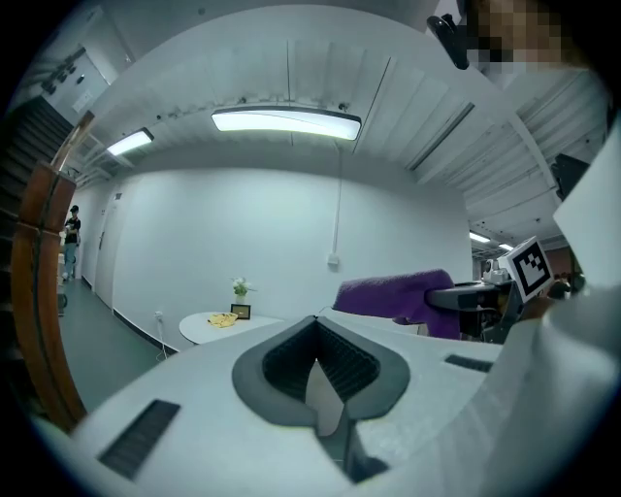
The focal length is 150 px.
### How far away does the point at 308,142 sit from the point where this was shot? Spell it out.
One hundred fifty centimetres.

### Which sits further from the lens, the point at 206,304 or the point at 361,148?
The point at 361,148.

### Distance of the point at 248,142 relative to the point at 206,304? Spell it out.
One hundred eighty-nine centimetres.

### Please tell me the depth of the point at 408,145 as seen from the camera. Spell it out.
One hundred twenty-six centimetres.

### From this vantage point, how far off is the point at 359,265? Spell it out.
One hundred thirty-two centimetres.

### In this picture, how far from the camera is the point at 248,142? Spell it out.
One hundred fifty-one centimetres.

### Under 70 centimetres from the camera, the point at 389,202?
No.

